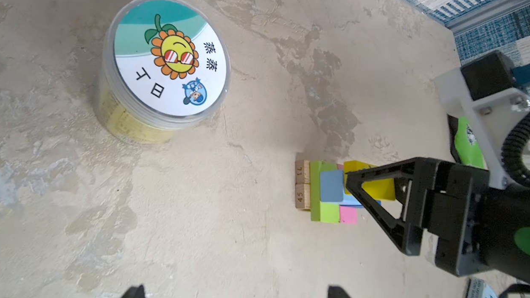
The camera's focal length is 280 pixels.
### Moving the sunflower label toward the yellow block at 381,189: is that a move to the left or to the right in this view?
Right

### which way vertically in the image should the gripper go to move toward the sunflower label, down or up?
Up

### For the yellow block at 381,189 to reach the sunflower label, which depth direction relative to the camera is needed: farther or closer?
Closer

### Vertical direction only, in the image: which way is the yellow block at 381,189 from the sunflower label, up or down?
Down

